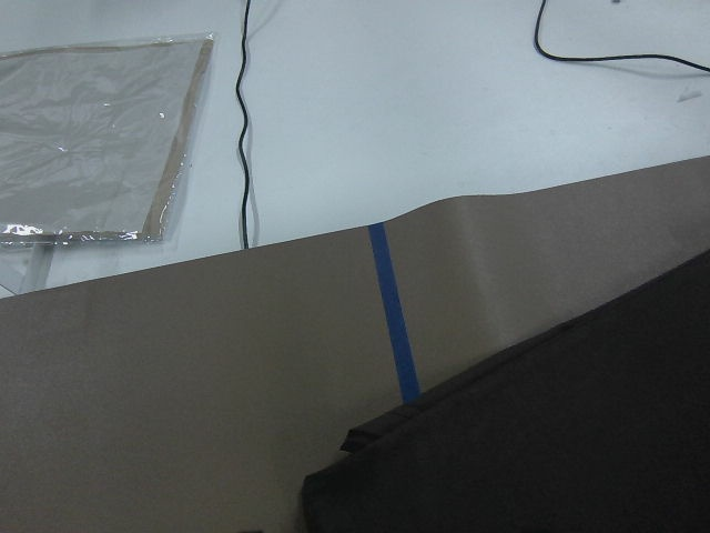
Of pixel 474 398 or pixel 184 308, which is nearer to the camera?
pixel 474 398

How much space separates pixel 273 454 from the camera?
0.901 ft

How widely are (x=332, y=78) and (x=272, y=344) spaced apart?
35.6 cm

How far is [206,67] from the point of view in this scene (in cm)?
58.5

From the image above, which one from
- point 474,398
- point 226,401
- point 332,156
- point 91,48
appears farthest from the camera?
point 91,48

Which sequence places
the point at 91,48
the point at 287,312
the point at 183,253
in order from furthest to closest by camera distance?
1. the point at 91,48
2. the point at 183,253
3. the point at 287,312

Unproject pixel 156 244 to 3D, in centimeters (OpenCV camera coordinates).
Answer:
(-18.4, -2.3, 47.8)

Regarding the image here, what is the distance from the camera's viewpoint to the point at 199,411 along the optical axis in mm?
291

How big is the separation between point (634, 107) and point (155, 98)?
1.604ft

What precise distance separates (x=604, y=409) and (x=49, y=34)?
2.468 ft

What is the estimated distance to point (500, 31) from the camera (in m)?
0.56

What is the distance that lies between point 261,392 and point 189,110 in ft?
1.23

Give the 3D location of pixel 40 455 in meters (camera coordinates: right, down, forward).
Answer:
(-0.179, 0.106, 0.292)

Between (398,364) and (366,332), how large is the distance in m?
0.03

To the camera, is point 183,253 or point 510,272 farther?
point 183,253

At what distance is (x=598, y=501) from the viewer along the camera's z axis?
234 millimetres

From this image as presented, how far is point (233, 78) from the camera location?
57.5 cm

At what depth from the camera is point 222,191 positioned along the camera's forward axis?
499 millimetres

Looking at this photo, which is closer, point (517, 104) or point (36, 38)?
point (517, 104)

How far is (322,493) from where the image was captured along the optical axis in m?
0.25

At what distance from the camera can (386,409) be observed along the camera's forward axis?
0.914ft

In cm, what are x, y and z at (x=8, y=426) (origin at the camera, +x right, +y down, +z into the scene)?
(-20.4, 9.3, 30.2)

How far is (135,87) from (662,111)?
21.46 inches
